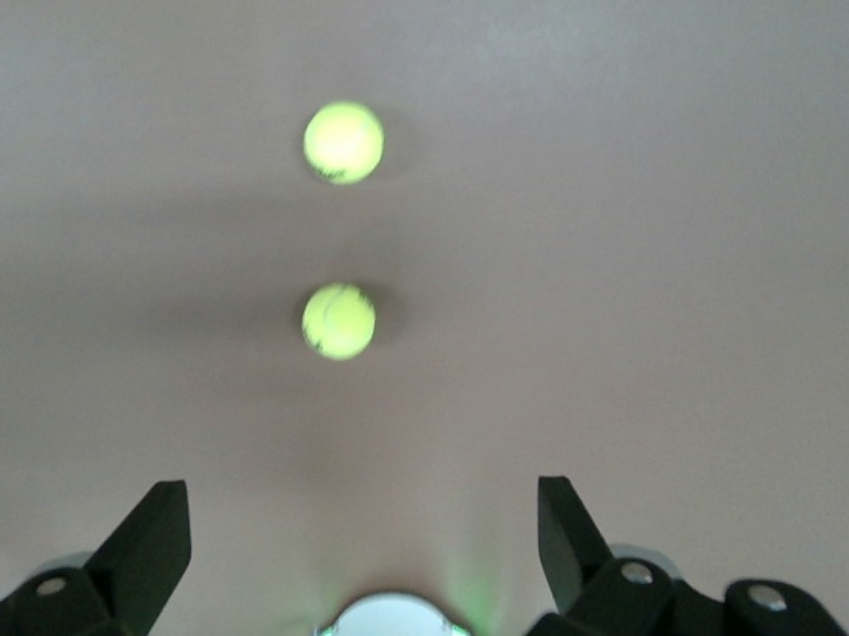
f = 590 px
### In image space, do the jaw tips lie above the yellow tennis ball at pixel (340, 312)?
No

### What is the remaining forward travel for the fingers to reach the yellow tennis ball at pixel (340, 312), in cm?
~38.0 cm

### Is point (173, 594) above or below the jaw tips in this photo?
Below

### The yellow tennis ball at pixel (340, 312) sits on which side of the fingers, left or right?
Left

